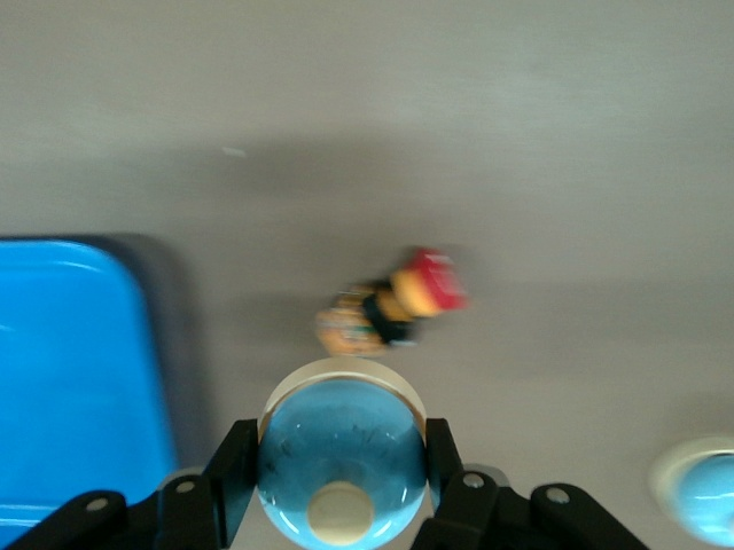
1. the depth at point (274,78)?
24.4 cm
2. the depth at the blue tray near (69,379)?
31.5 cm
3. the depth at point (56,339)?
30.5 cm
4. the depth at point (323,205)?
26.2 cm
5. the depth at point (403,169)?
25.2 cm
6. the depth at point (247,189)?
26.4 cm
